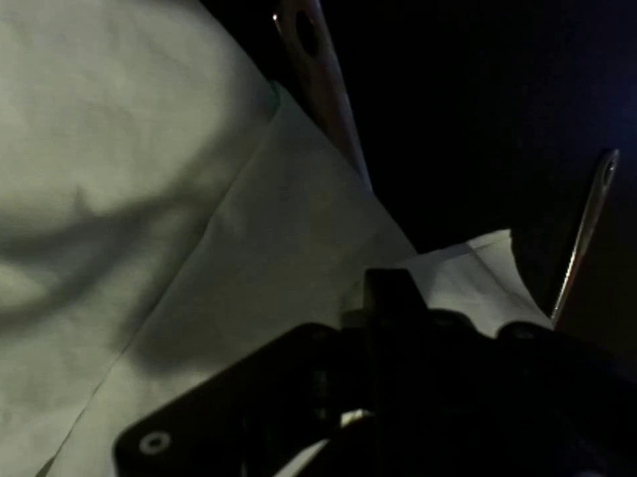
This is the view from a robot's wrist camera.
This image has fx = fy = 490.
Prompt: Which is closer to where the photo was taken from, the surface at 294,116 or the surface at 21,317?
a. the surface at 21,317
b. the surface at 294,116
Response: a

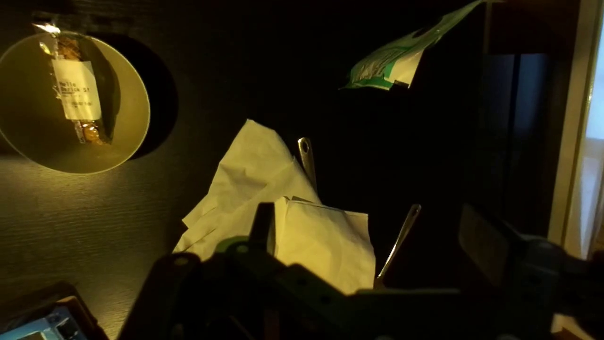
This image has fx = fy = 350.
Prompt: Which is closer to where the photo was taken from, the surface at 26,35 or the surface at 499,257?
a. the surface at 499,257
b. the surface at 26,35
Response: a

